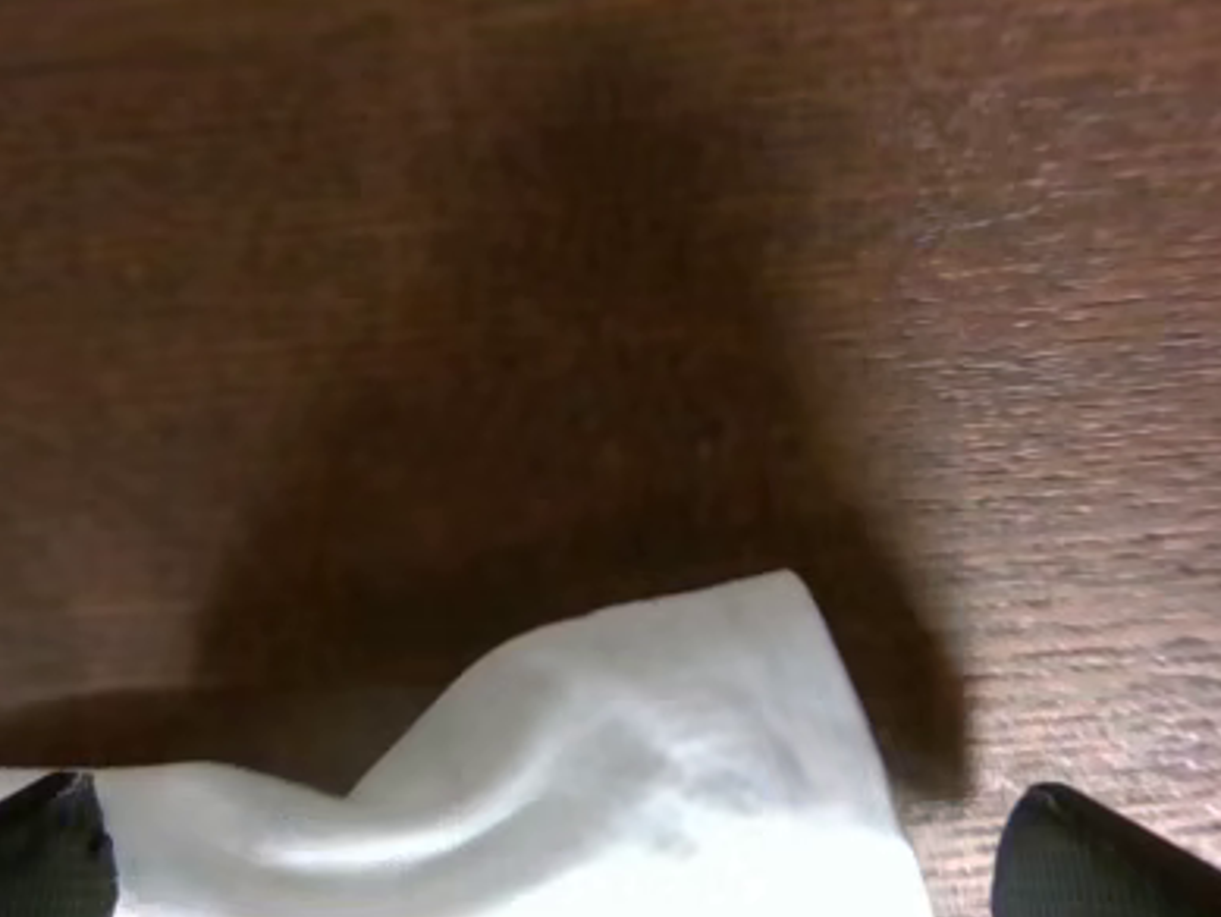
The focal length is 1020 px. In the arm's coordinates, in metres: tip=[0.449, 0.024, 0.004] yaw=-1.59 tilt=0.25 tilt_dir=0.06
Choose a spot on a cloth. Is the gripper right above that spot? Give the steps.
Cloth: at (613, 852)
Where the gripper would land: (552, 796)
Error right in the image ≈ 0.007 m
Error up in the image ≈ -0.006 m
Image right, in the arm's axes = (cos(yaw), sin(yaw)) = (cos(-1.59), sin(-1.59)) = (-0.019, -1.000)
Image up, in the arm's axes = (-sin(yaw), cos(yaw)) = (1.000, -0.019)
Move = error right × image right + error up × image up = 0.007 × (-0.019, -1.000) + (-0.006) × (1.000, -0.019) = (-0.006, -0.007) m
Goal = tip + move = (0.449, 0.024) + (-0.006, -0.007) = (0.443, 0.017) m
Length of the move = √((-0.006)² + (-0.007)²) = 0.009 m
Lined up (within 0.02 m)? 0.009 < 0.02, so yes
